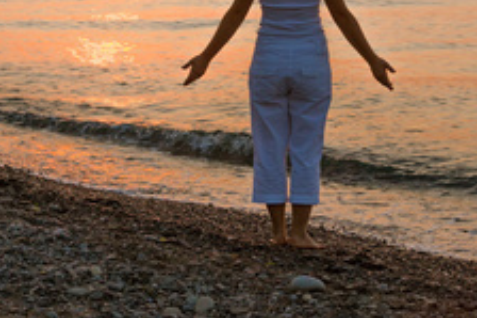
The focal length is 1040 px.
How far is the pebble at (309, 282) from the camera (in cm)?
635.9
